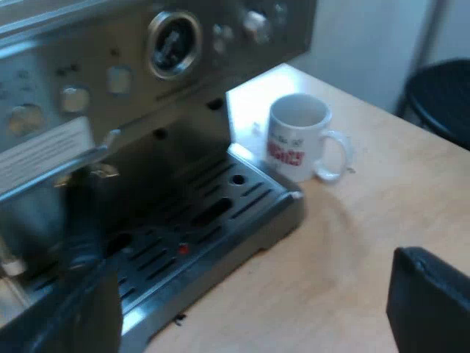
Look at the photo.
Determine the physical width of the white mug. It measures about 0.100 m.
